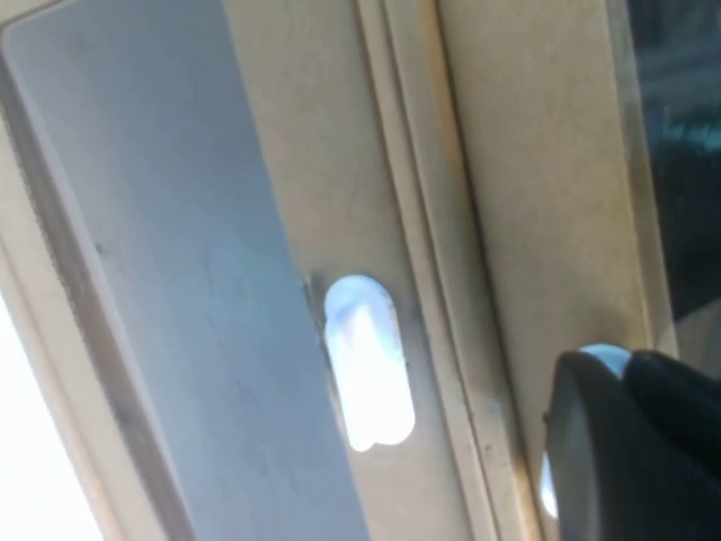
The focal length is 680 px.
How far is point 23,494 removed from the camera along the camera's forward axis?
0.213 m

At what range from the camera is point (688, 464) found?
0.080 metres

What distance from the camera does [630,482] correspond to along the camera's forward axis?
0.248 ft

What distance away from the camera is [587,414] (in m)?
0.098

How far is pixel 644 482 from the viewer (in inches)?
2.97

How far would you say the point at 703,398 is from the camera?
0.315ft

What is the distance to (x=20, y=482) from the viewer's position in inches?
8.37

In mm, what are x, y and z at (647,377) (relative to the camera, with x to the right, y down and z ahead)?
(45, 15, 104)

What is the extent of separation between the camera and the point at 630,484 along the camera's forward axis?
0.075 meters

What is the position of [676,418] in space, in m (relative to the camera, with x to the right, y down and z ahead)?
(0.044, 0.019, 0.093)

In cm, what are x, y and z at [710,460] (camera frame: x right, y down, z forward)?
(4.5, 2.3, 8.6)

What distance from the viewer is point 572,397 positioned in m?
0.109
